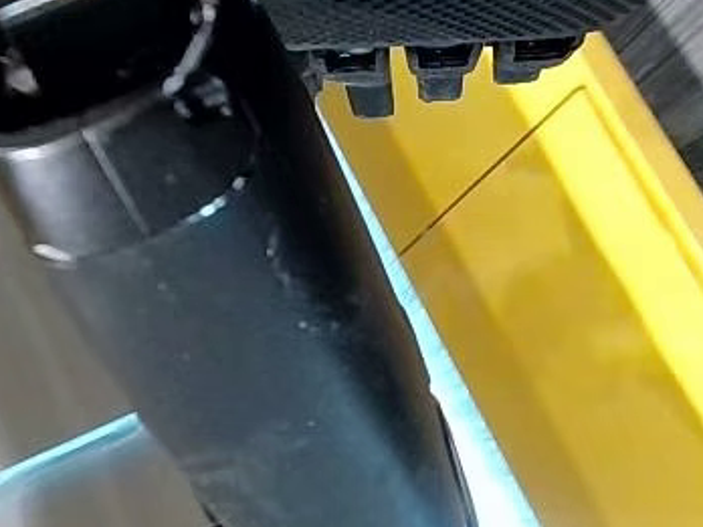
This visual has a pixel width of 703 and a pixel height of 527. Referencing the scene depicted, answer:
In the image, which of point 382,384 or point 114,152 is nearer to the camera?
point 114,152

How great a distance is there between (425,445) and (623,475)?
73.1 centimetres

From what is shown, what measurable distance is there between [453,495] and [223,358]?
0.159 feet

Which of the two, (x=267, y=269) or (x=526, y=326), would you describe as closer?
(x=267, y=269)

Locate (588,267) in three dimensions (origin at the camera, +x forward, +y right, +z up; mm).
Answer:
(654, 258, -3)

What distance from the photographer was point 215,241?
0.063 meters

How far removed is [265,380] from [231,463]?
1.5 cm

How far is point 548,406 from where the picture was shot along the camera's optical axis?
0.786m

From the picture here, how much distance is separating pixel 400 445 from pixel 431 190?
2.518 feet

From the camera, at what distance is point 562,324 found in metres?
0.714

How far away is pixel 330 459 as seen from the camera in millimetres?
82

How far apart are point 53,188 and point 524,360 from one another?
0.793m

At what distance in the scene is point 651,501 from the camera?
2.262 feet

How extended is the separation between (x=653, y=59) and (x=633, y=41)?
0.036 m

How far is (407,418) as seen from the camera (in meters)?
0.088

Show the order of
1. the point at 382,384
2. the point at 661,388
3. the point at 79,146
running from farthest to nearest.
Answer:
the point at 661,388 → the point at 382,384 → the point at 79,146

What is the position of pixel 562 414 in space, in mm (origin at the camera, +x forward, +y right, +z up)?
(767, 269, -192)

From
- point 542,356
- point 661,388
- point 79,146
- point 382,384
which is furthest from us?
point 542,356

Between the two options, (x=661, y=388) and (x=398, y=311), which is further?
(x=661, y=388)

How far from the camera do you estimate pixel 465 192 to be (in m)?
0.785

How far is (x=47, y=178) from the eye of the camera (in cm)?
5.8

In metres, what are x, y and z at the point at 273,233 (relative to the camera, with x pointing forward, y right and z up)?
(0.067, -0.008, 0.003)

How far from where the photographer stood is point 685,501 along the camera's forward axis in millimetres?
649
